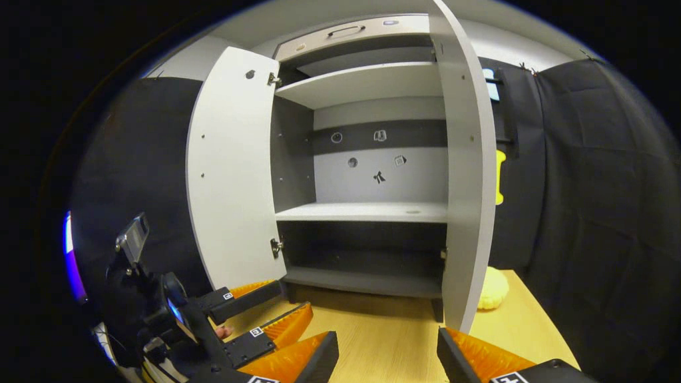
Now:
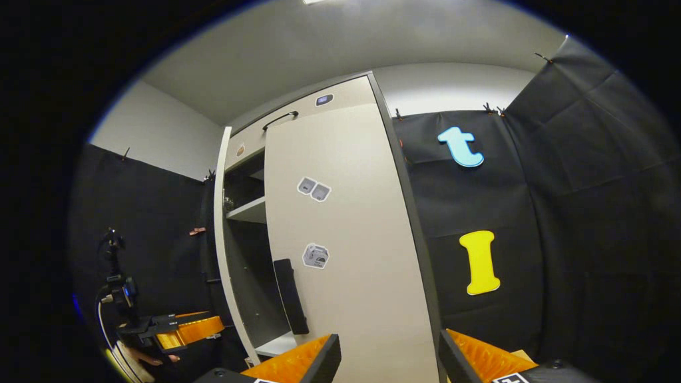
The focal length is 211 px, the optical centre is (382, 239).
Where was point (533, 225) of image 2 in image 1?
[542, 163]
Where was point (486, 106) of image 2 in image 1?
[522, 65]
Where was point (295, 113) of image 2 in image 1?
[362, 27]
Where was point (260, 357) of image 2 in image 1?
[279, 223]
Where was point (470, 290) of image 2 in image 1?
hidden
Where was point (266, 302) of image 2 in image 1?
[294, 172]
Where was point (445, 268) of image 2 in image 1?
hidden
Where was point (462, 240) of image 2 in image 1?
hidden
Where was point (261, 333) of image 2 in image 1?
[284, 199]
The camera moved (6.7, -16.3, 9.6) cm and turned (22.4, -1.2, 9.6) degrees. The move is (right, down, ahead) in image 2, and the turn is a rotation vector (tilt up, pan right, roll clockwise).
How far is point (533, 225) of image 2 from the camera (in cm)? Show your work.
Same point in image 1: (542, 163)
Lens distortion: too large to triangulate
Estimated depth: about 79.9 cm
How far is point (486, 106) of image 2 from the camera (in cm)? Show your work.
Same point in image 1: (522, 65)
Lens distortion: too large to triangulate
Estimated depth: about 95.1 cm
